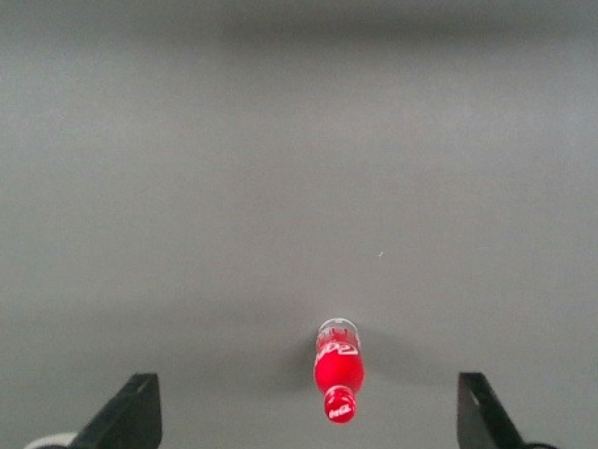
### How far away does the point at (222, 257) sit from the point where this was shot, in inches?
About 25.0 inches from the camera.

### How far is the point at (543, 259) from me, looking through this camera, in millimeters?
It's about 607 millimeters away.

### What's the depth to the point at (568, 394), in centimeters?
Approximately 63.0 centimeters.

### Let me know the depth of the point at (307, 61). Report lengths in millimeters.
599 millimeters or so.

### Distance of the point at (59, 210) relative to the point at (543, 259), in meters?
The distance is about 0.578 meters.

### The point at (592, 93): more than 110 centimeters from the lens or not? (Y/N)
N

